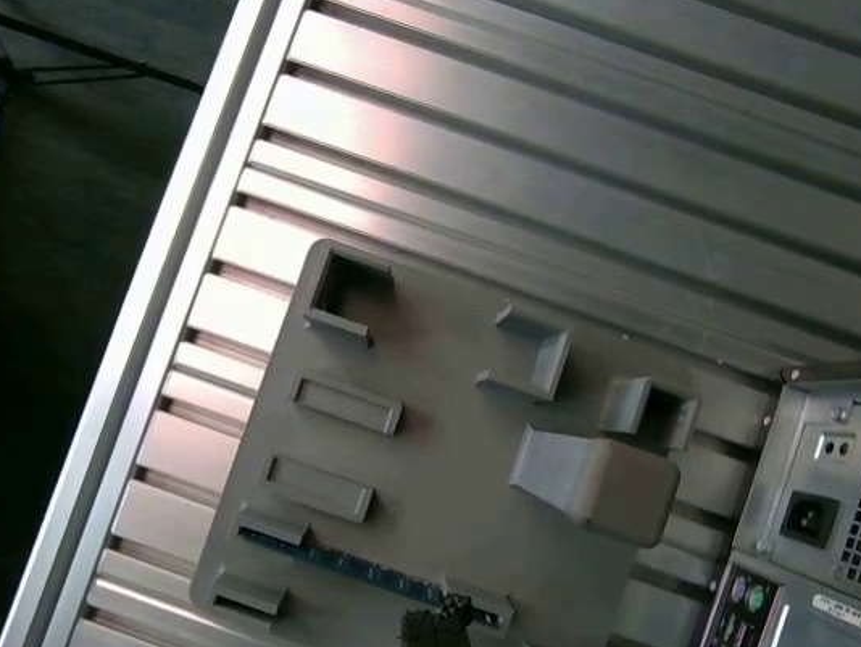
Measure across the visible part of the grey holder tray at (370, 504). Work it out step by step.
Physical size ≈ 21.5 cm
Edges: (252, 413), (633, 549)
Apparent size = √((633 - 252)² + (549 - 413)²) = 405 px
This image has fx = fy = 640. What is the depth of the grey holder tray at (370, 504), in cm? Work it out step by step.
Depth = focal length × physical size / apparent size = 640 × 21.5 / 405 = 34.0 cm
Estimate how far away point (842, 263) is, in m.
0.354
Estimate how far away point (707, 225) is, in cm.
35.2
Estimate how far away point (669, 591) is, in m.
0.345
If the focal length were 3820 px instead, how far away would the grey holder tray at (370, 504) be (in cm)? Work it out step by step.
Depth = focal length × physical size / apparent size = 3820 × 21.5 / 405 = 202.8 cm
